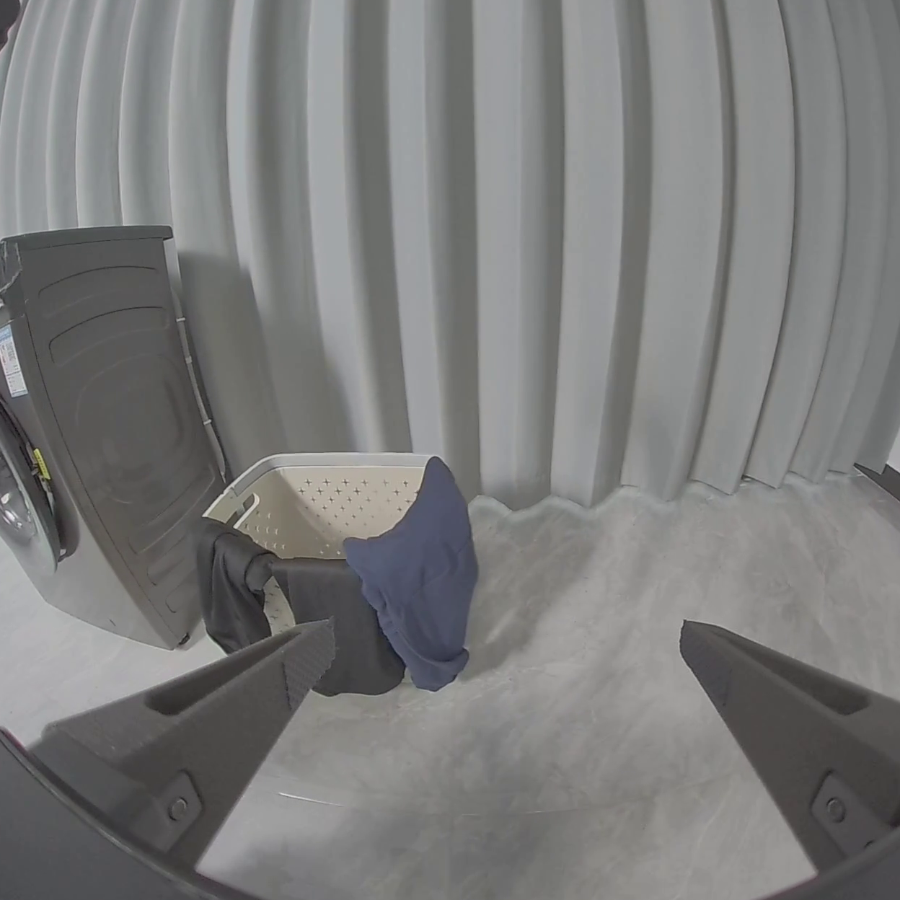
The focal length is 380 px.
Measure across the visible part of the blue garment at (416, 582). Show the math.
True size ≈ 14.5 cm
Edge pixels: (372, 605), (475, 553)
Size in the image = √((475 - 372)² + (605 - 553)²) = 115 px
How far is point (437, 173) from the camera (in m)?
0.68
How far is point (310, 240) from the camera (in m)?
0.80
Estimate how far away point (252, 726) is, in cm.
6.1
